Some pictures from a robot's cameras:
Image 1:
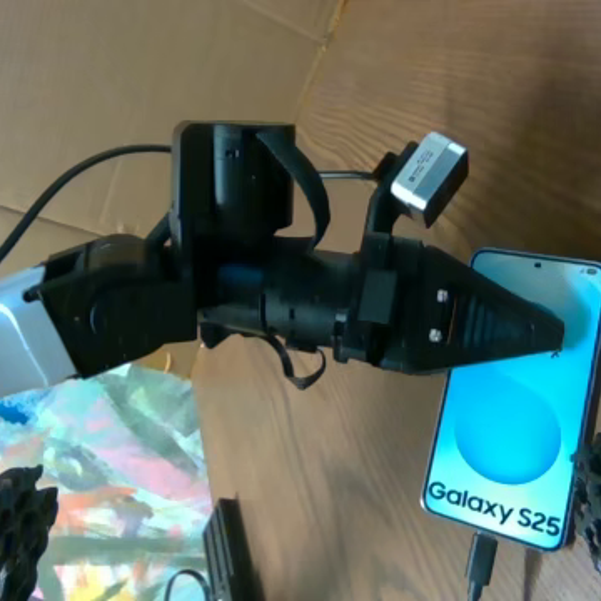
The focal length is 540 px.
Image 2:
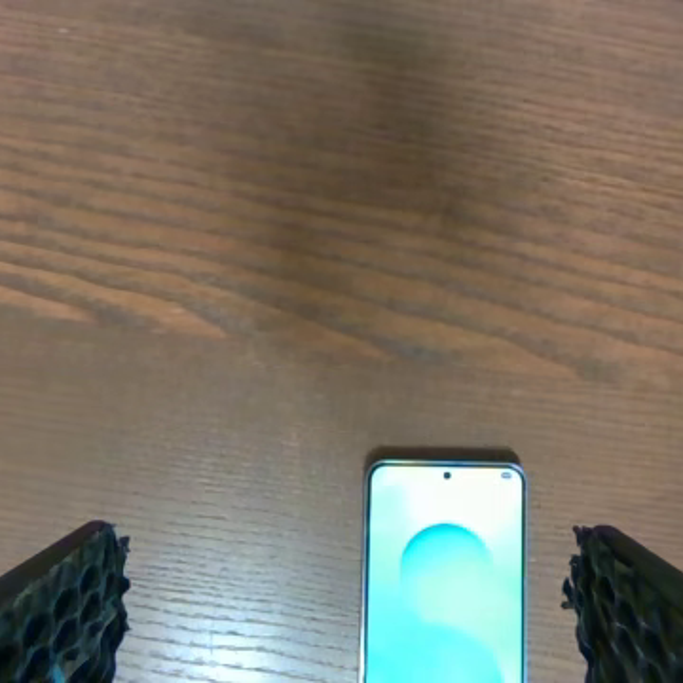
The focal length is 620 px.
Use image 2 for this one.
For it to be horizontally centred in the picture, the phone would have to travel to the left.
